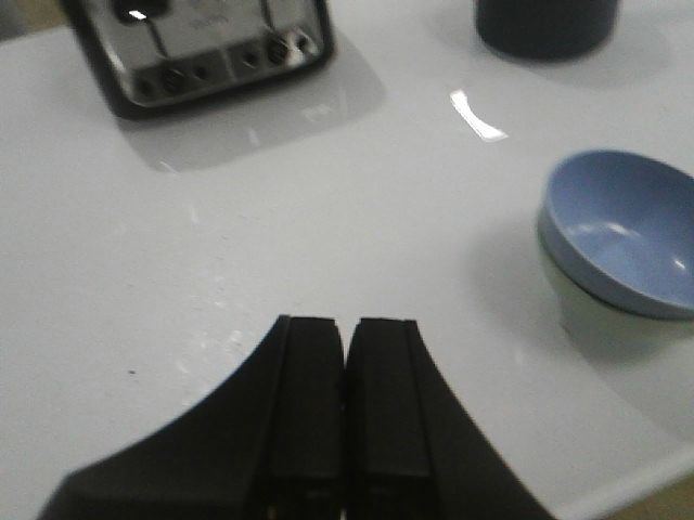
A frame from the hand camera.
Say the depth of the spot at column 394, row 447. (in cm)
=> About 7.7 cm from the camera.
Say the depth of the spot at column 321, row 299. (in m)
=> That's 0.411 m.
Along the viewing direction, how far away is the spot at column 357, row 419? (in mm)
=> Close to 86 mm.
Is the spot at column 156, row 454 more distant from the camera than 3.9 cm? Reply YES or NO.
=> YES
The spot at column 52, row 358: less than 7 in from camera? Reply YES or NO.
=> NO
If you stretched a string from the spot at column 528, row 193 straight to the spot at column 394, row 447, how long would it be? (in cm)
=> Roughly 42.4 cm.
